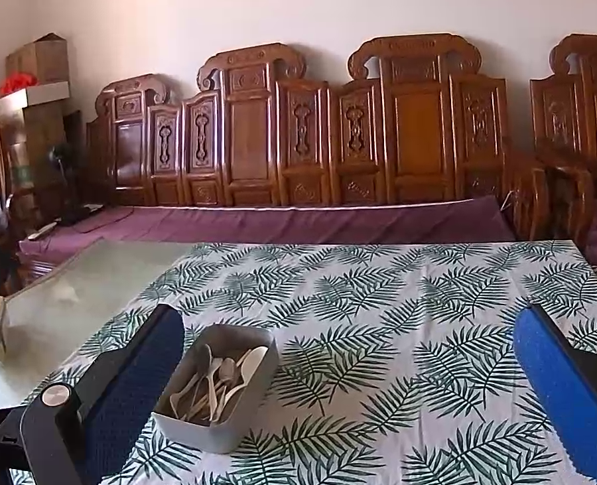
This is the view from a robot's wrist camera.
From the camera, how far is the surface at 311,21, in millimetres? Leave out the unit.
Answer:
1506
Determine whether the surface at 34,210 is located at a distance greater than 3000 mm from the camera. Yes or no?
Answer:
No.
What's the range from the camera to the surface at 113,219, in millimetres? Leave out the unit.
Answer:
1769
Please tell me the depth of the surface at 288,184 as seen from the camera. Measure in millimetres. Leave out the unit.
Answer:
1669
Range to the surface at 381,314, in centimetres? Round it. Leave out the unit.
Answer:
70
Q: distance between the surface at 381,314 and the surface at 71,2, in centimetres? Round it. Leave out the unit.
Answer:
241
